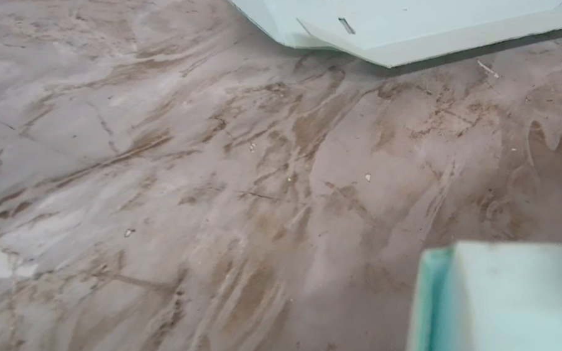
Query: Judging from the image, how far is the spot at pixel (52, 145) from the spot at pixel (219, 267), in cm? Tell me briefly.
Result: Going straight from the spot at pixel (52, 145) to the spot at pixel (219, 267) covers 11.1 centimetres.
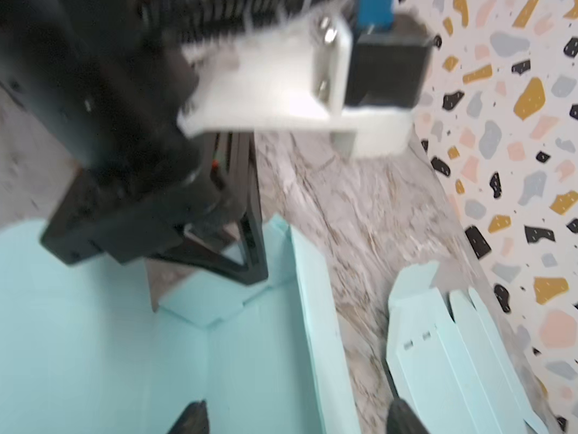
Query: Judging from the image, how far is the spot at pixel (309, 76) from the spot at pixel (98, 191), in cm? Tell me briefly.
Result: Going straight from the spot at pixel (309, 76) to the spot at pixel (98, 191) covers 8.6 centimetres.
